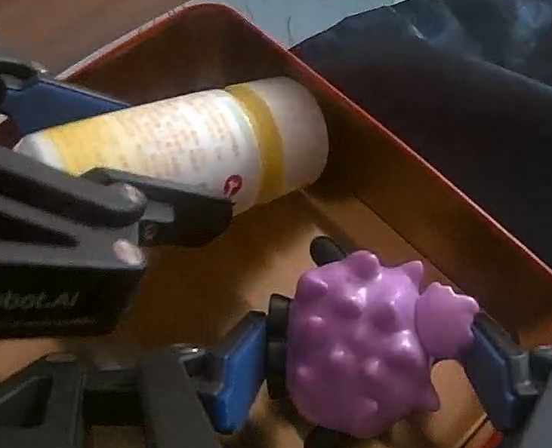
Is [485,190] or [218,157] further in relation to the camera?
[485,190]

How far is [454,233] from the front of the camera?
0.546 ft

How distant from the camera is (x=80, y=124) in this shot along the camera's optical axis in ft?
0.494

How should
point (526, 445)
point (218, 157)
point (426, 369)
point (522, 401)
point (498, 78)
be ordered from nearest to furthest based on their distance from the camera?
point (526, 445), point (522, 401), point (426, 369), point (218, 157), point (498, 78)

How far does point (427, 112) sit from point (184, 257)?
0.116 metres

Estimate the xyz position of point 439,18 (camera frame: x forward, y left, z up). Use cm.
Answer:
(27.6, -8.4, 11.0)

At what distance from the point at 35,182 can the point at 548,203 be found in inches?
7.60

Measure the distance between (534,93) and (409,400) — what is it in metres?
0.150

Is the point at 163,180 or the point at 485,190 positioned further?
the point at 485,190

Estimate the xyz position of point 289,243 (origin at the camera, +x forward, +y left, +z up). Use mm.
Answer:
(212, -5, -7)

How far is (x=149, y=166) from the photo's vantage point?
0.156 m

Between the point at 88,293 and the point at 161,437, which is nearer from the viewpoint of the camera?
the point at 161,437

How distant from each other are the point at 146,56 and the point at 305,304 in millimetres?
128

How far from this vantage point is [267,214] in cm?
21.9

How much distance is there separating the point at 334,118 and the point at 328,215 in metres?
0.043

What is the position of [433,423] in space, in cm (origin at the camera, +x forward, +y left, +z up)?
(17.6, -5.1, -6.8)

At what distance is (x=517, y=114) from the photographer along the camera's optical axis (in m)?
0.211

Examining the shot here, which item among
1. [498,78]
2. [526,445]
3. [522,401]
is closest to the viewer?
[526,445]

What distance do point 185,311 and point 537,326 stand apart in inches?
4.73

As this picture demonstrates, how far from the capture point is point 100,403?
0.090 meters

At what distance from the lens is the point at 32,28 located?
4.514 feet

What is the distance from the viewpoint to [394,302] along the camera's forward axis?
0.123m

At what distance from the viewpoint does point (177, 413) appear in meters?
0.077
